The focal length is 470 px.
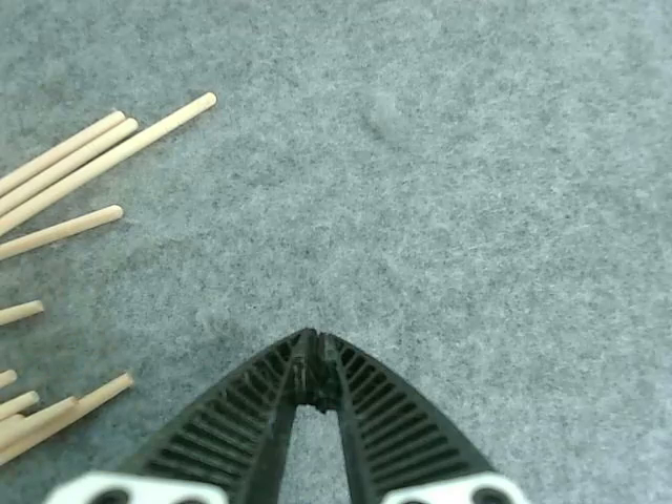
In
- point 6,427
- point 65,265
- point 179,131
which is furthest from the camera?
point 179,131

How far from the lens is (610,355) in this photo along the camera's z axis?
0.157 metres

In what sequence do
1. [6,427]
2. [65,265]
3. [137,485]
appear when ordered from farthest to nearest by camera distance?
1. [65,265]
2. [6,427]
3. [137,485]

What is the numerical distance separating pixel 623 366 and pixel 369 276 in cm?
8.9

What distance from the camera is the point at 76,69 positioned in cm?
22.1

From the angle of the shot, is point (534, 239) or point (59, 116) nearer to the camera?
point (534, 239)

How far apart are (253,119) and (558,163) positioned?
0.414 feet

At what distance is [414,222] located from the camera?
17.9 cm

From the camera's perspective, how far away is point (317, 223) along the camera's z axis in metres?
0.181

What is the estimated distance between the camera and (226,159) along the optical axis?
19.6cm

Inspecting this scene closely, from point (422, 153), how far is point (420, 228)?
0.034 metres

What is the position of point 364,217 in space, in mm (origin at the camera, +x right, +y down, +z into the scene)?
(6, -13, 180)

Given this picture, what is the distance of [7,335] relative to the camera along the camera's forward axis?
17.0 centimetres

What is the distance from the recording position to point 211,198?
188 mm

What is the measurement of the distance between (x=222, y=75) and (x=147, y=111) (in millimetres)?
37

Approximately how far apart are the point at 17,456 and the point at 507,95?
0.226 m

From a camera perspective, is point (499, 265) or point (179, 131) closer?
point (499, 265)

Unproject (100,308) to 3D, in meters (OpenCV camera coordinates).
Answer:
(-0.090, 0.020, 0.173)

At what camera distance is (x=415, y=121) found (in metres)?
0.198

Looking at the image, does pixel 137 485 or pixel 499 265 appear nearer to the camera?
pixel 137 485

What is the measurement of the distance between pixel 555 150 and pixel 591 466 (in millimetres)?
115

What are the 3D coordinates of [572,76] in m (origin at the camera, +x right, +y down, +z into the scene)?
(0.096, -0.076, 0.204)

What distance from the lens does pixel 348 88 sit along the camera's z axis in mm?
208
